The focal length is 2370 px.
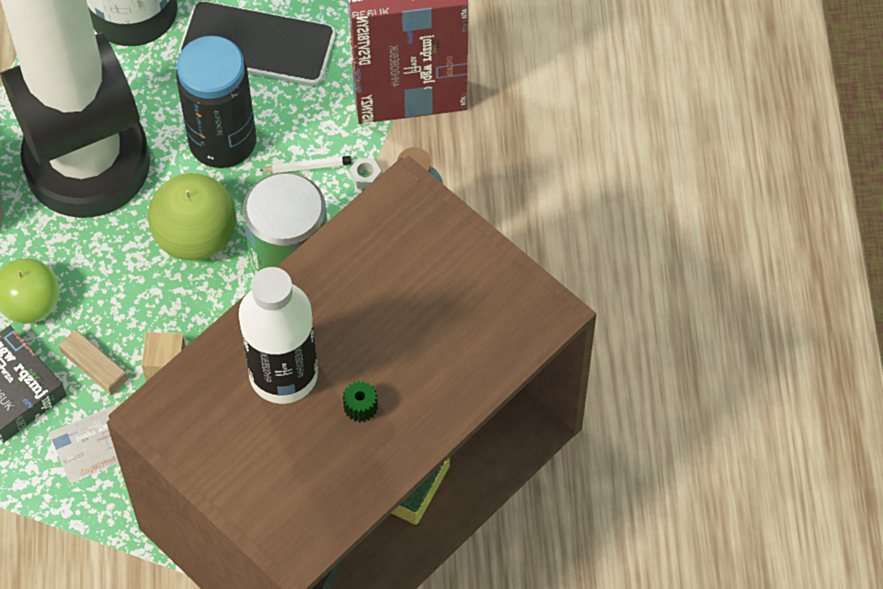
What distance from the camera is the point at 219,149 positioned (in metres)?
2.211

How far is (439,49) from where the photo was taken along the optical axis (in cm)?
217.5

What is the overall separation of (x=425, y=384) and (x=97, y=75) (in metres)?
0.442

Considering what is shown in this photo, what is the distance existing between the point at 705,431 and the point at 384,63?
44.7cm

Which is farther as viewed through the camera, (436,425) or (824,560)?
(824,560)

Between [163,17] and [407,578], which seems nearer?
[407,578]

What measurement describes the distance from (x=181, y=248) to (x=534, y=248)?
0.328 meters

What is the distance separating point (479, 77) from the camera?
7.532 ft

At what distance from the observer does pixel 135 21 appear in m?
2.275

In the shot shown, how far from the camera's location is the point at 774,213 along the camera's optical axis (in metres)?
2.226

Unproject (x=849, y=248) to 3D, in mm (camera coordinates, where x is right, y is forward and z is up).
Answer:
(380, 2209, 42)

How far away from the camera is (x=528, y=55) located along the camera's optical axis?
2307 mm

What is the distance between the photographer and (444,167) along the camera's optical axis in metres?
2.249

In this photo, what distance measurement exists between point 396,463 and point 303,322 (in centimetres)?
14.8

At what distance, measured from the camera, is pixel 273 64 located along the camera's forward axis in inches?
90.25

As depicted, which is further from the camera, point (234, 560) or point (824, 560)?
point (824, 560)

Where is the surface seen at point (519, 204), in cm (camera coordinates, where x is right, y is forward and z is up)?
(7.3, 223.1, 8.4)

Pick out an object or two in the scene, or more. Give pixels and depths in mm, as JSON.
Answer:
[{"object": "block", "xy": [93, 362], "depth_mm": 2135}, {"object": "bottle", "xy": [279, 338], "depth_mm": 1787}]
